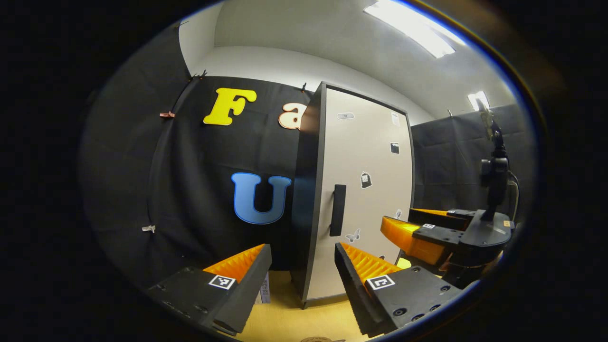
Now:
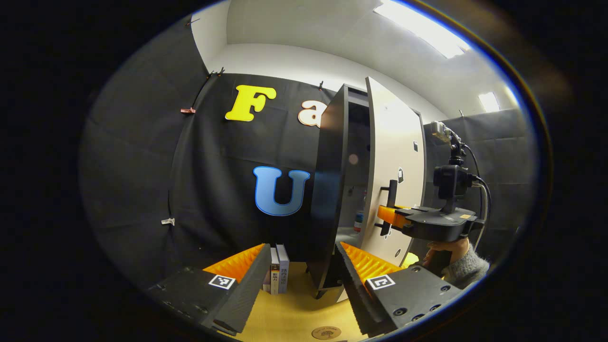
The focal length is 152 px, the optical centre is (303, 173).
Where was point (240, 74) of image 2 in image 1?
[222, 77]
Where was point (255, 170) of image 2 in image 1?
[234, 176]
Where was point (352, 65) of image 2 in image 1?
[337, 67]
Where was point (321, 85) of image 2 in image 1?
[304, 87]
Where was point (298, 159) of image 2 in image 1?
[278, 165]
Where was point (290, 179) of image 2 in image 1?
[271, 186]
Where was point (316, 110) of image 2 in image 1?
[297, 113]
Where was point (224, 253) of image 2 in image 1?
[207, 262]
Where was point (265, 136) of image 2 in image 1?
[244, 140]
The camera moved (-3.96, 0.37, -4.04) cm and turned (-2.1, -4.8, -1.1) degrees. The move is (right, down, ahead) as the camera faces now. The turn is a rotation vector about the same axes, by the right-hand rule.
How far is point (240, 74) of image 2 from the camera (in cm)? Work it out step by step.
Same point in image 1: (222, 77)
Lens distortion: too large to triangulate
Depth ≈ 78.8 cm
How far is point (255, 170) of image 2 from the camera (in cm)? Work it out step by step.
Same point in image 1: (234, 176)
Lens distortion: small
With the camera's turn undone = (234, 176) rotated by (2.1, 4.8, 1.1) degrees = (249, 169)
Parallax in x = 249 - 255 = -6 px, too small to triangulate
Depth ≈ 80.2 cm
